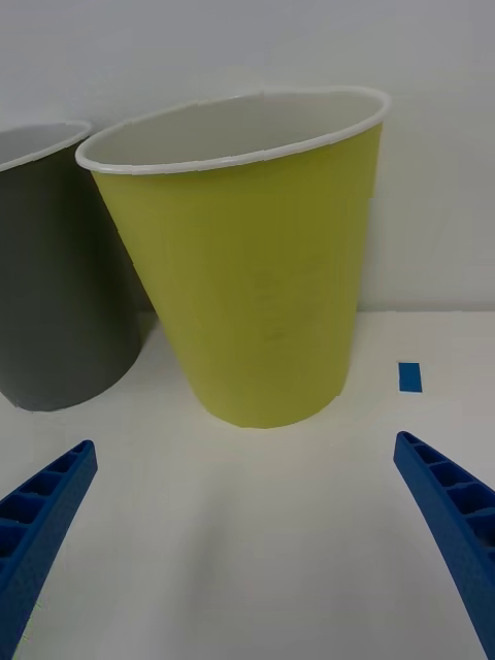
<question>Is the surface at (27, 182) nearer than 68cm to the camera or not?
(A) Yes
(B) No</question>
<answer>A</answer>
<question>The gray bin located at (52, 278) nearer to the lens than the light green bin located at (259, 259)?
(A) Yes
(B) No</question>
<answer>B</answer>
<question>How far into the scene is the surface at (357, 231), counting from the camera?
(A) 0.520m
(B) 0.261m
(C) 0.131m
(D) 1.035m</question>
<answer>B</answer>
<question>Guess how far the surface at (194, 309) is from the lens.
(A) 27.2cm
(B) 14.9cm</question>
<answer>A</answer>
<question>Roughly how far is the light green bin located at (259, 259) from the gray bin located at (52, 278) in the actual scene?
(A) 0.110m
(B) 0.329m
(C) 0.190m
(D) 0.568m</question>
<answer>C</answer>
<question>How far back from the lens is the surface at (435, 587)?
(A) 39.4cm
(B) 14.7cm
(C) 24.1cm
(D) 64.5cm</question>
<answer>C</answer>
